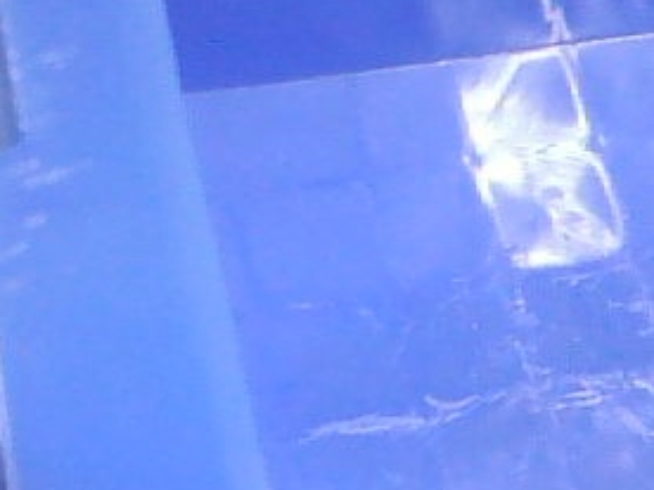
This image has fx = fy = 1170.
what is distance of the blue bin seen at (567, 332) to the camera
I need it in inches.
About 11.9 in

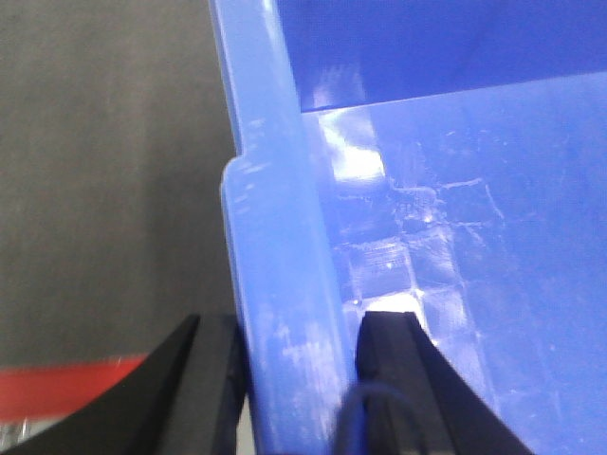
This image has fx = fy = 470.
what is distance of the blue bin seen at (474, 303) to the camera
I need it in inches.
About 10.8 in

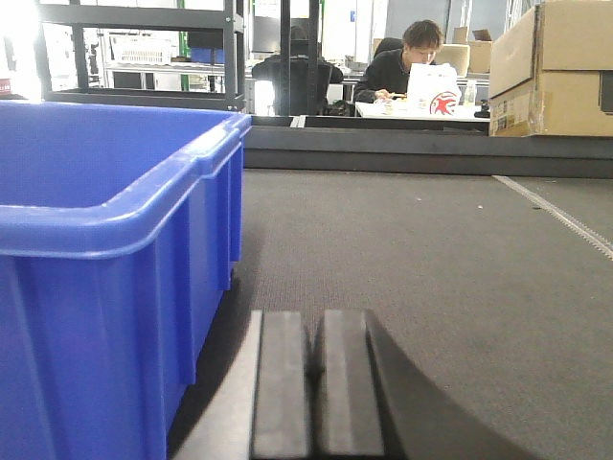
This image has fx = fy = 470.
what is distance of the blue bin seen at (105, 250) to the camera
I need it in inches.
About 7.0 in

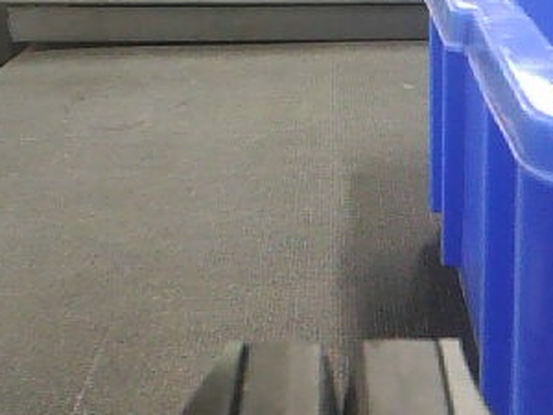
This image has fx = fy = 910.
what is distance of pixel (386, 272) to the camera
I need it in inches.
About 19.4 in

